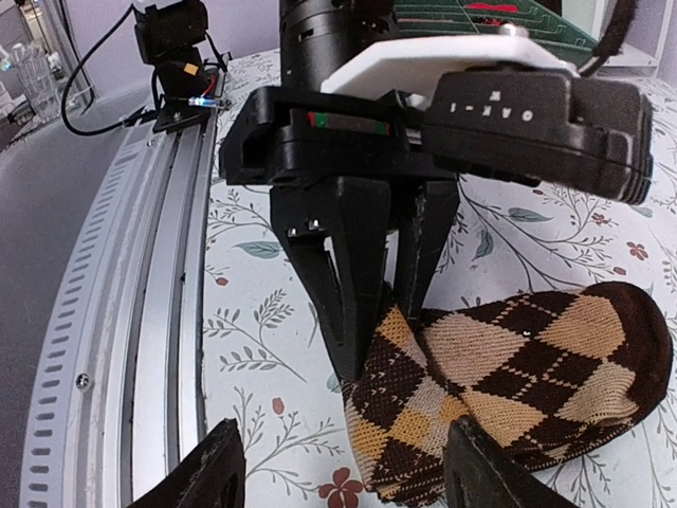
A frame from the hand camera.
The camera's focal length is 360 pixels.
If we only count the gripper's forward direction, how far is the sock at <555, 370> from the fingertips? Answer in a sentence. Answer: For the fingertips to be even with the sock at <555, 370>, the arm must advance 0.034 metres.
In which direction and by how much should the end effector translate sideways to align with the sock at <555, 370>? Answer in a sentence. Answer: The side-to-side move that centers the gripper on the sock at <555, 370> is 0.092 metres to the right.
